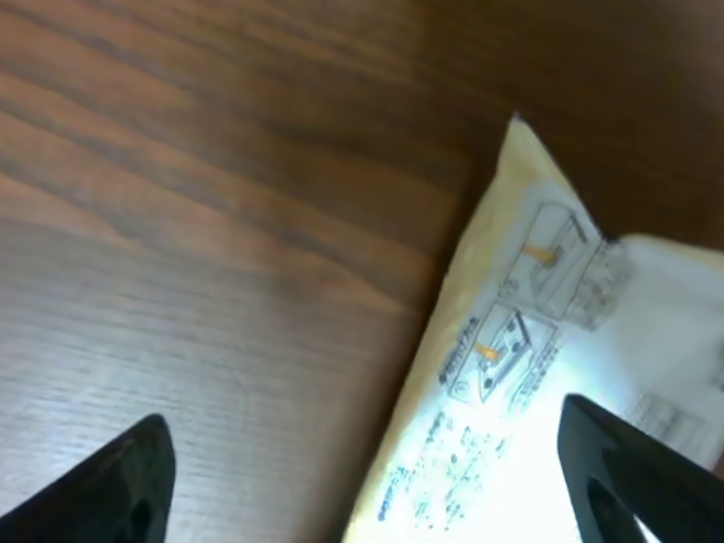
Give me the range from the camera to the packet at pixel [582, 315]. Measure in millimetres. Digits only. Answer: 175
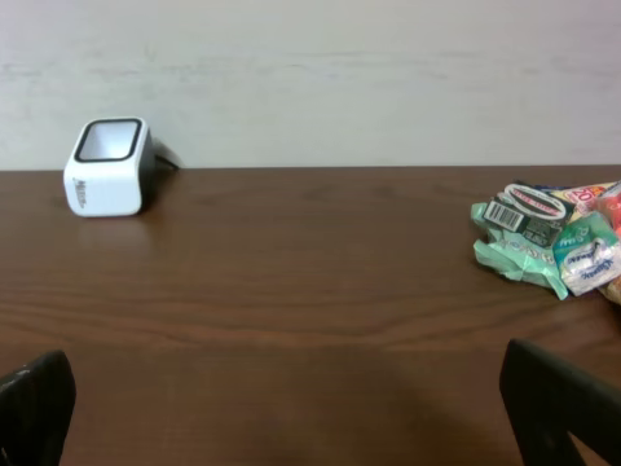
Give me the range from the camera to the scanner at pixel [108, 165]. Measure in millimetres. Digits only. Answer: 462
